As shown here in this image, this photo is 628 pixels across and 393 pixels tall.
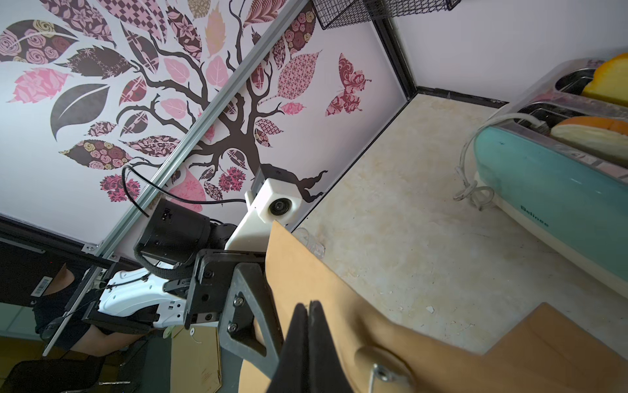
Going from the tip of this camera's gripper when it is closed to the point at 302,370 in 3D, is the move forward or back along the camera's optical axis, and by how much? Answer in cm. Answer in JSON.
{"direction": "back", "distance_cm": 3.3}

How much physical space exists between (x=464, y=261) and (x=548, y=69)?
396 mm

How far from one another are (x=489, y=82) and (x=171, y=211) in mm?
748

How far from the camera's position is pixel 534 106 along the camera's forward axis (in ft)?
1.023

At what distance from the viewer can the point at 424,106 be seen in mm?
704

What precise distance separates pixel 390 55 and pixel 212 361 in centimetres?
109.7

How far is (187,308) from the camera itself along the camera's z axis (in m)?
0.193

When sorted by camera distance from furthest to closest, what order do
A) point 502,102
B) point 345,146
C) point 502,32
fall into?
point 345,146
point 502,102
point 502,32

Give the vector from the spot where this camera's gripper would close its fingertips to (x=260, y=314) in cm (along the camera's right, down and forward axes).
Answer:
(-3.4, 3.4, 6.4)

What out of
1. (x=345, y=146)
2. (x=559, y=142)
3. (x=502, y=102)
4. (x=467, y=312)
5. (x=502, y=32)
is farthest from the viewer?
(x=345, y=146)

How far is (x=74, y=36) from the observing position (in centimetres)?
44.4

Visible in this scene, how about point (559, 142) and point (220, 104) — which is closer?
point (559, 142)

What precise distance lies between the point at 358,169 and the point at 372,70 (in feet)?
1.009

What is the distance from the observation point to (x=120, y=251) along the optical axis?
0.658 m

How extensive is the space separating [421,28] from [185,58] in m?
0.622

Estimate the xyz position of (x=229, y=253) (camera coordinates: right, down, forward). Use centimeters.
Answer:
(-7.2, 5.6, 20.6)

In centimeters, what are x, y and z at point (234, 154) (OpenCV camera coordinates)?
(-22.2, -9.9, 67.9)

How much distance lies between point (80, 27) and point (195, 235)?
0.519 meters

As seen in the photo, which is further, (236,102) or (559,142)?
(236,102)

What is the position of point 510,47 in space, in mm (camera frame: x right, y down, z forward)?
(434, -279, 465)

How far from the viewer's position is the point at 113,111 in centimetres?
51.9

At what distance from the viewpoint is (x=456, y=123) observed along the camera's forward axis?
0.600m

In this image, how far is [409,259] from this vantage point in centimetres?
50.3

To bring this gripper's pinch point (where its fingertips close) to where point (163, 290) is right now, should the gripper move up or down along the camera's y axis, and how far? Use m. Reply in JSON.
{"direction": "down", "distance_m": 0.086}

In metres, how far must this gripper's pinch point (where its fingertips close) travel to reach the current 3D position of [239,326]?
0.120

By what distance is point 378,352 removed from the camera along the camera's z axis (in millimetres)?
89
